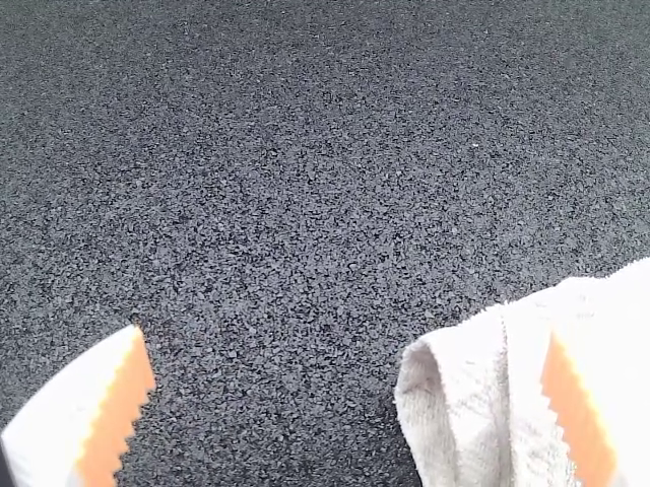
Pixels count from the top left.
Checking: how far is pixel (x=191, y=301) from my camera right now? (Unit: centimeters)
The camera is 19.3cm from pixel (x=191, y=301).
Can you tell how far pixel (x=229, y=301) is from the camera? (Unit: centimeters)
Depth: 19.5cm.
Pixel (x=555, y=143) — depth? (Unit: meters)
I'd say 0.249m.
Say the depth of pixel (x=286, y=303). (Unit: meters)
Maybe 0.197m.
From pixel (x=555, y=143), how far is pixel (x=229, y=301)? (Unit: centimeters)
Around 16.6cm, point to point.
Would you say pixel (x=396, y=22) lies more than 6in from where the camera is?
yes
